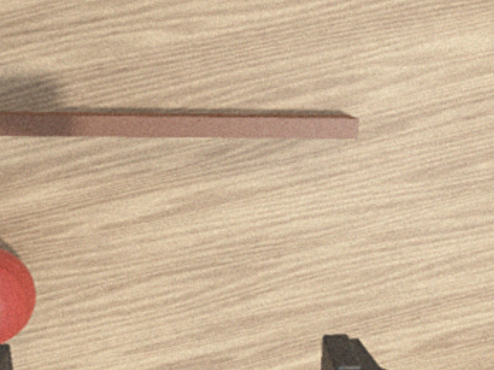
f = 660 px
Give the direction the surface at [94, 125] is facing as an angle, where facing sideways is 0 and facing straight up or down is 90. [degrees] 90
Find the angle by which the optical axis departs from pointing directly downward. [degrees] 15
